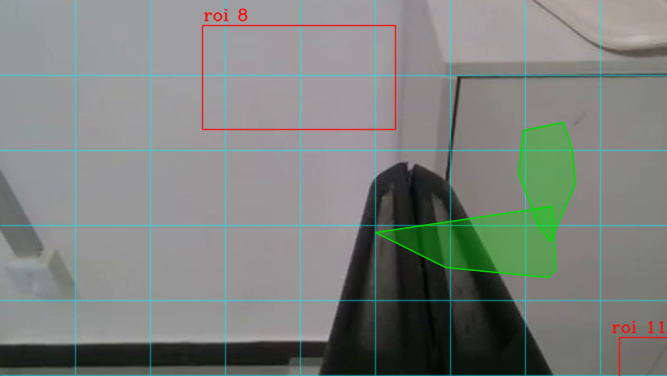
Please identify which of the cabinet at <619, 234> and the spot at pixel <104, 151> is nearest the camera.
The cabinet at <619, 234>.
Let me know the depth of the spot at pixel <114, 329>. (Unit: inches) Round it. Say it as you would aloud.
Forty-one inches.
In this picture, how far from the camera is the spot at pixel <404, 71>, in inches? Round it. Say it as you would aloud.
Twenty-eight inches.
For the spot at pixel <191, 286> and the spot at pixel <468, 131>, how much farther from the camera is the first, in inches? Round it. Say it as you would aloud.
Twenty-two inches.
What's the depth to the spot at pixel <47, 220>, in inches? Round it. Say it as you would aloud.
Thirty-five inches.
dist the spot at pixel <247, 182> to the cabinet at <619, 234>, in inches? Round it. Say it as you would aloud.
Twenty-one inches.
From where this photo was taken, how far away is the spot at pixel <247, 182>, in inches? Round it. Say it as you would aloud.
Thirty-two inches.
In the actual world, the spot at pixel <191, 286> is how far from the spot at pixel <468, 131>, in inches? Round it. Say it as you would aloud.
Twenty-eight inches.
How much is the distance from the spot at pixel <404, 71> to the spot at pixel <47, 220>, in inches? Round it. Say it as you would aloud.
Twenty-four inches.
